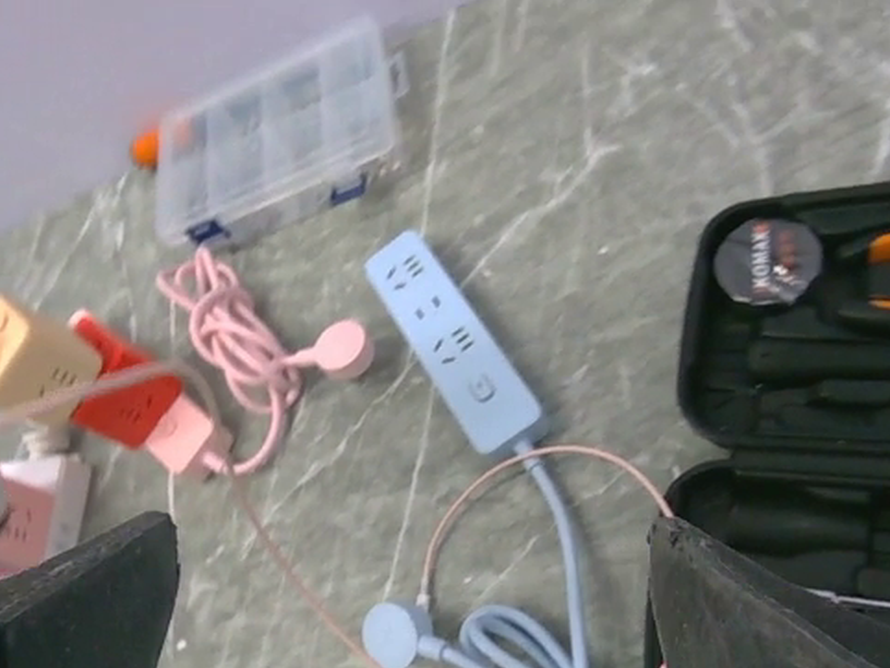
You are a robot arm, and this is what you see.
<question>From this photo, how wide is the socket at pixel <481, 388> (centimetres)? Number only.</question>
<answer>4.5</answer>
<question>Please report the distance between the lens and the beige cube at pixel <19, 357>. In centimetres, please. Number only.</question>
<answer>46.6</answer>
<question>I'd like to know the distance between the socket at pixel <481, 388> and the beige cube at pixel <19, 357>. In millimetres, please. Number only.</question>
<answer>271</answer>
